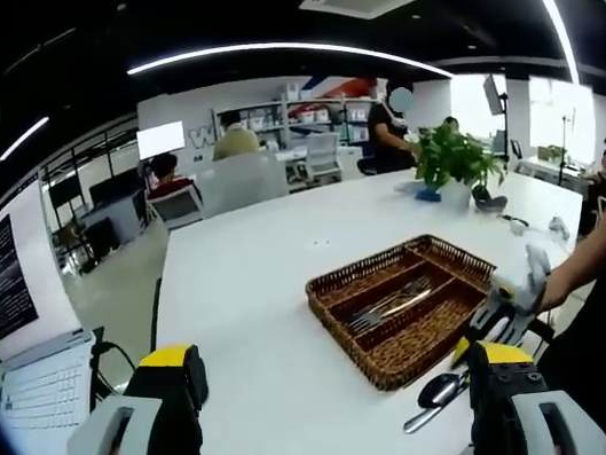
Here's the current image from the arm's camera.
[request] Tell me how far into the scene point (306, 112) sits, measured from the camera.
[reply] Approx. 4.60 m.
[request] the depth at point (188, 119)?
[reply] Approx. 4.06 m.
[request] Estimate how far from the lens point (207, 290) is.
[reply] Approx. 0.56 m.
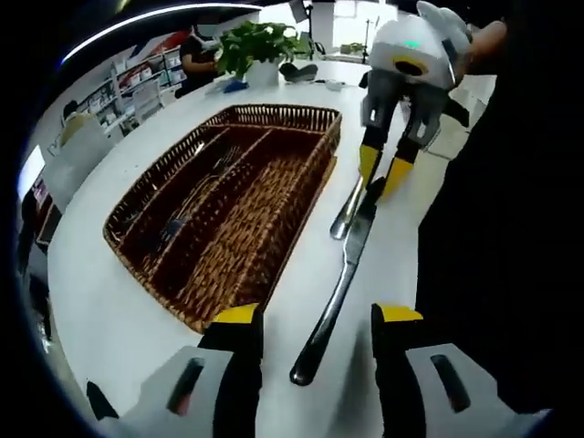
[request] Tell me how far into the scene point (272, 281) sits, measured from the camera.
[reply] Approx. 0.17 m.
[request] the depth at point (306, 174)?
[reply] Approx. 0.19 m.
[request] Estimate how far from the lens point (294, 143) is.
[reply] Approx. 0.26 m.
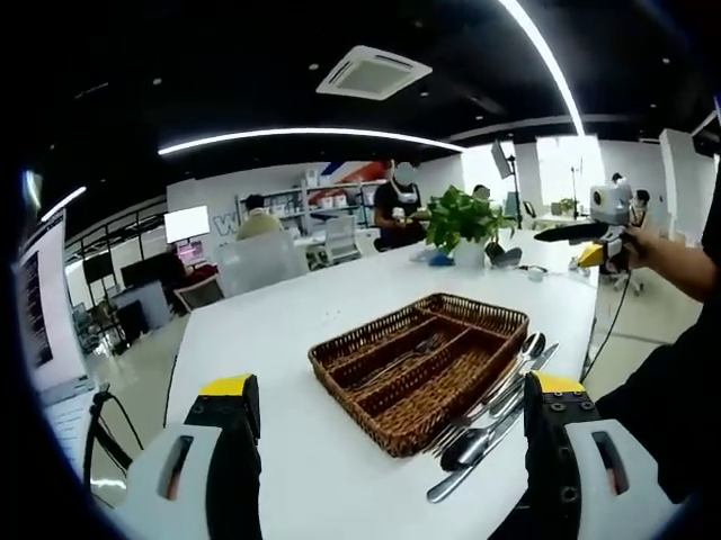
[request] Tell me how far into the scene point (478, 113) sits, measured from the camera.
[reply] Approx. 3.21 m.
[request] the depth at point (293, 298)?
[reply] Approx. 0.78 m.
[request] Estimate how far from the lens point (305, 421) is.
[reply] Approx. 0.28 m.
